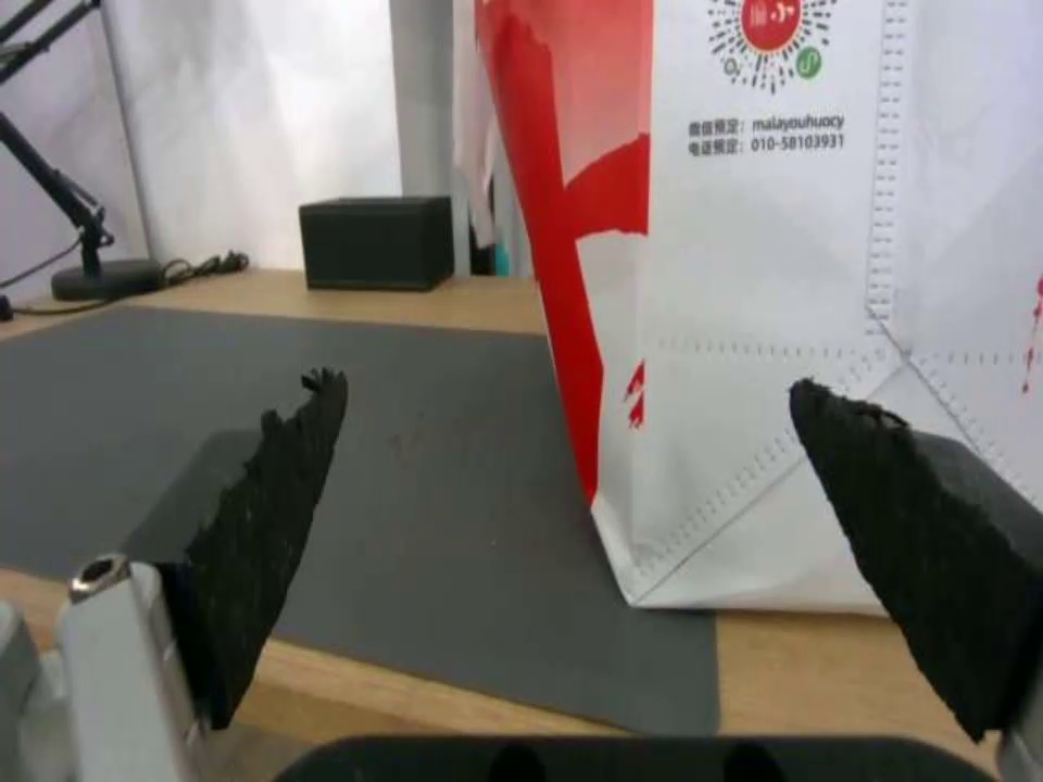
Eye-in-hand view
Q1. What's the overall length of the black box?
A1. 22.7cm.

Q2. Which is further into the scene, the bag or the black box?
A2. The black box.

